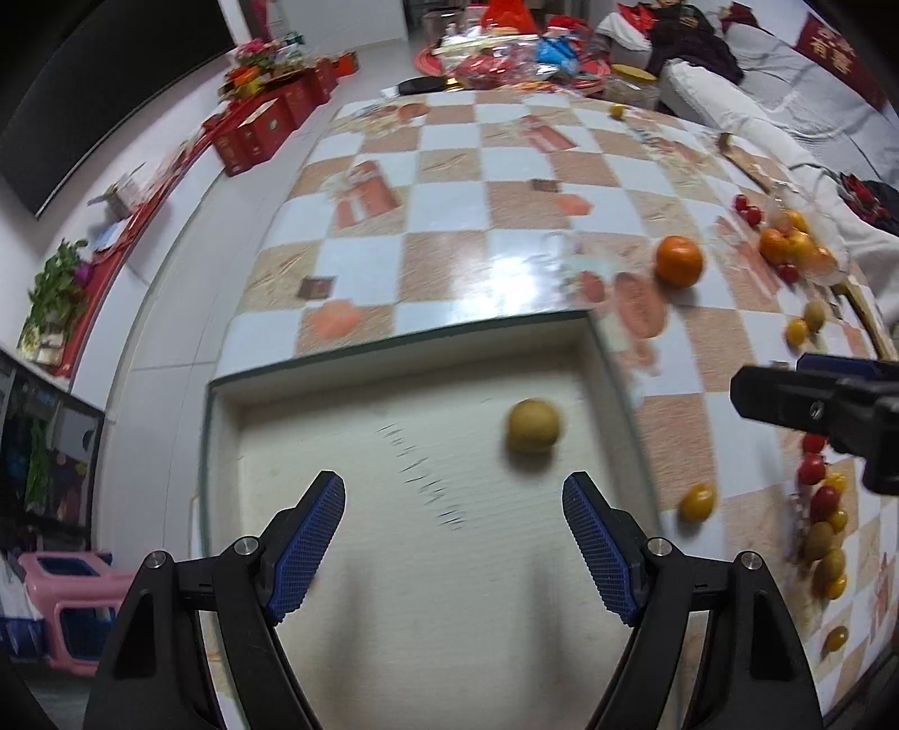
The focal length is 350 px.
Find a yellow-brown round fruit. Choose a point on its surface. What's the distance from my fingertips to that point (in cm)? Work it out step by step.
Where the fingertips would meet: pixel (452, 473), depth ≈ 13.1 cm
Yellow-brown round fruit: pixel (534, 426), depth ≈ 14.9 cm
Forward = object depth - fingertip depth = 14.9 - 13.1 = 1.8 cm
Right of the fingertips ≈ 3.6 cm
Down from the fingertips ≈ -1.6 cm
Straight-line distance = √(forward² + right² + down²) = √(1.8² + 3.6² + (-1.6)²) = 4.3 cm
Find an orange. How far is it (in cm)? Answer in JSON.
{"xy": [679, 260], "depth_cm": 18.3}
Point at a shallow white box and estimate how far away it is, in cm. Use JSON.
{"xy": [222, 426], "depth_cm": 16.6}
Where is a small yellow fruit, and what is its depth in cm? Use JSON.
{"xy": [697, 502], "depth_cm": 13.5}
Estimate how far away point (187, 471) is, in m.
0.76
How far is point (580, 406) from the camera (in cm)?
17.5
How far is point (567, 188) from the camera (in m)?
0.25
